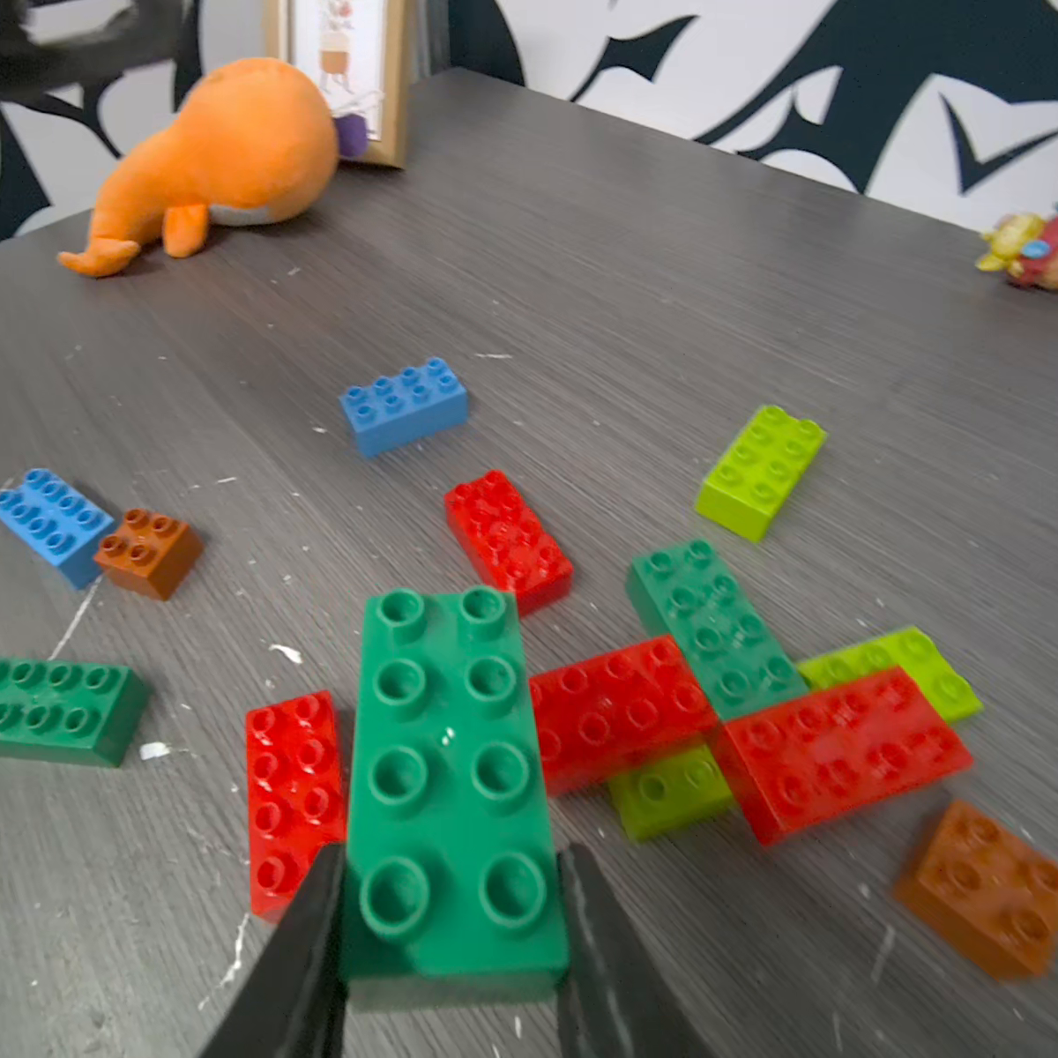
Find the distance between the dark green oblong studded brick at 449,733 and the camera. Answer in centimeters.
9.6 cm from the camera.

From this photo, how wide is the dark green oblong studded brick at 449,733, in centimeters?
roughly 2.9 cm

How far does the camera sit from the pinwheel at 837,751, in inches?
About 7.1 in from the camera.

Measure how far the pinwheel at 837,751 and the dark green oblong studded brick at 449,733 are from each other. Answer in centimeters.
My estimate is 14.7 cm.

